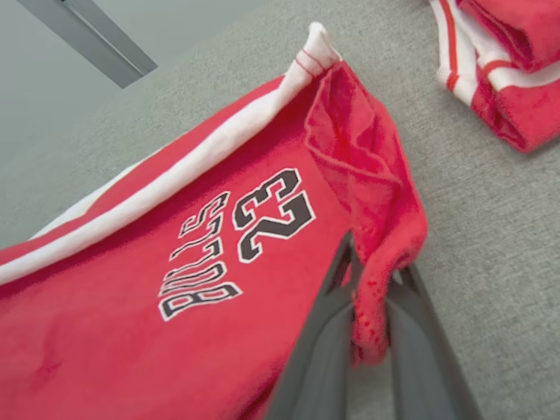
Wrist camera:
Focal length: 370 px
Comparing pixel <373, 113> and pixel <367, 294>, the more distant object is pixel <373, 113>.
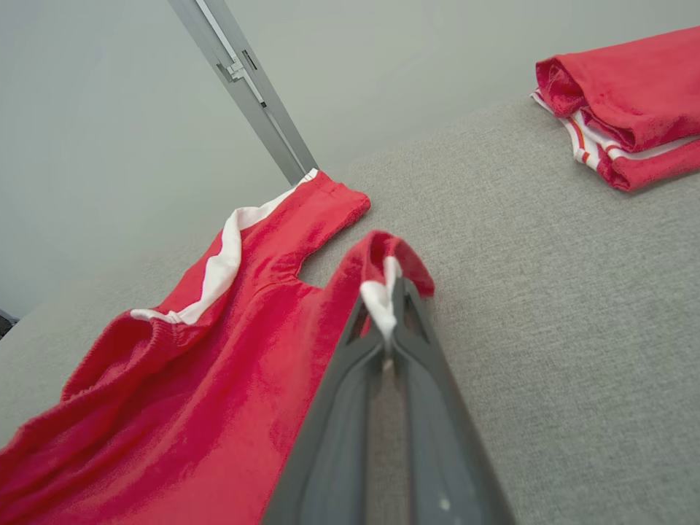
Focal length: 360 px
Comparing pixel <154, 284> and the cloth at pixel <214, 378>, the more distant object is pixel <154, 284>.
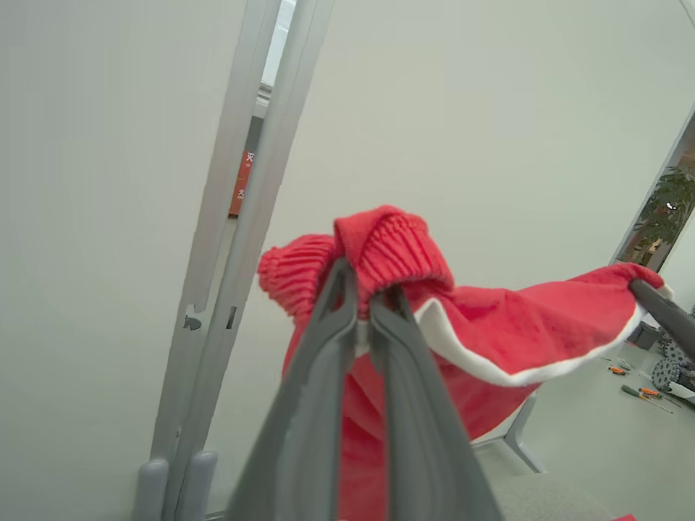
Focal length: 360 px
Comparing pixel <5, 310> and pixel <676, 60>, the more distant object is pixel <676, 60>.
